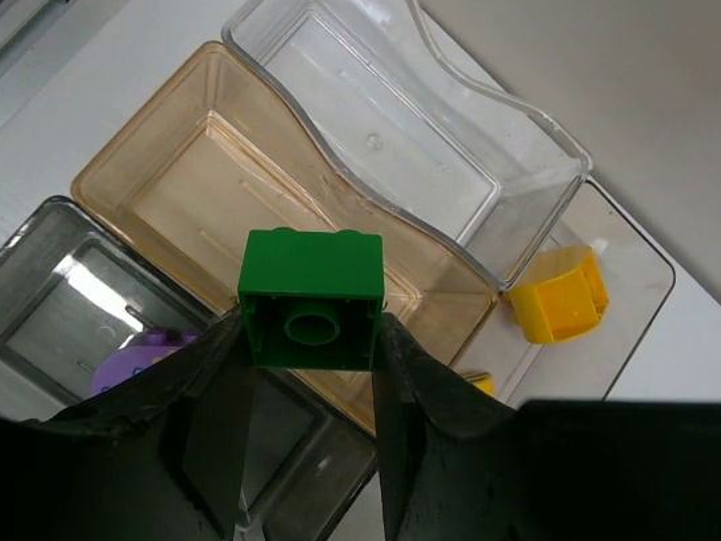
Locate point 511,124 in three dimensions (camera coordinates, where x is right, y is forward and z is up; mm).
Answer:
(88, 309, 86)

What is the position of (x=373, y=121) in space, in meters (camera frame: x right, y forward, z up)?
(0.007, 0.282, 0.080)

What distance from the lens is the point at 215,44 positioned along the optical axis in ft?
0.632

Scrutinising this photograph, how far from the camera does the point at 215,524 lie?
0.096 m

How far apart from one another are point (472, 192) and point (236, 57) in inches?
6.16

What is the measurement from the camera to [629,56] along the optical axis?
0.241m

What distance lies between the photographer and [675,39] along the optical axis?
221mm

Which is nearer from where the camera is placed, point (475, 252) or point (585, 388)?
point (475, 252)

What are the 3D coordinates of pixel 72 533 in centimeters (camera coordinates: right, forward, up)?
(-2.9, 5.1, -2.6)

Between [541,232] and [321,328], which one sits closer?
[321,328]

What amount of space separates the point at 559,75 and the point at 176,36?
197 mm

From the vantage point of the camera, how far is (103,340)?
23.6 cm

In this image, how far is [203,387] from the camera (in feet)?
0.286

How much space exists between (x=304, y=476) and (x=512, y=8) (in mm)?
251

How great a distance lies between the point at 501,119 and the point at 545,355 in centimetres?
14.1

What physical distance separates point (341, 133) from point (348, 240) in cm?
16.0

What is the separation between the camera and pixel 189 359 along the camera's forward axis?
100 millimetres

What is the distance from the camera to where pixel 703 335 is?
13.89 inches

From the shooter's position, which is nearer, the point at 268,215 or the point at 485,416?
the point at 485,416

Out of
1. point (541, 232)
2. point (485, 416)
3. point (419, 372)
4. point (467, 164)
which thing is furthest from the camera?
point (467, 164)

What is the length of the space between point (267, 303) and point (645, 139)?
23.7 centimetres

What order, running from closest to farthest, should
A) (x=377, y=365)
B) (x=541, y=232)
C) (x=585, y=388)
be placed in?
(x=377, y=365) < (x=541, y=232) < (x=585, y=388)

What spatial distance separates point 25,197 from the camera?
8.97 inches
